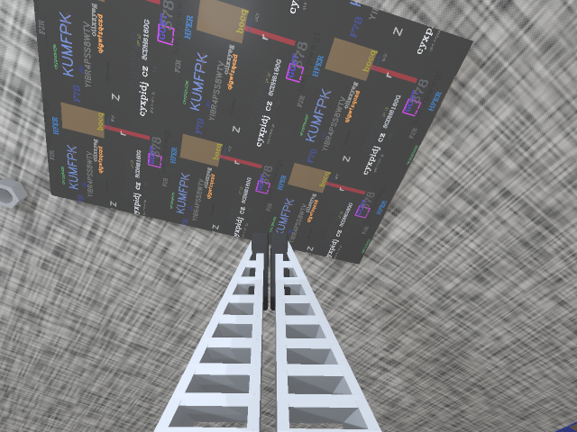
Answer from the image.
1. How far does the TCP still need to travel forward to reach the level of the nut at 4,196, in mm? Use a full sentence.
Along where the gripper points, the separation between its tips and the nut at 4,196 is 77 mm.
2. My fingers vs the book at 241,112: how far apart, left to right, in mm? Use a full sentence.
Compared with the fingertips, the book at 241,112 sits off to the side by 19 mm left.
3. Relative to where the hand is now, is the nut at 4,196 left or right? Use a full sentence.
Relative to my fingers, the nut at 4,196 is on my left.
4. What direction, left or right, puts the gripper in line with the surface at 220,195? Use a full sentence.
To reach the surface at 220,195, the hand has to go left.
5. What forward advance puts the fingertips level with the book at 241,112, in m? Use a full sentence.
Projected onto the approach axis, the distance from the fingertips to the book at 241,112 comes to 0.089 m.
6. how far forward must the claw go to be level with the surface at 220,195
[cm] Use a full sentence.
To be level with the surface at 220,195, the gripper must still advance 7.0 cm.
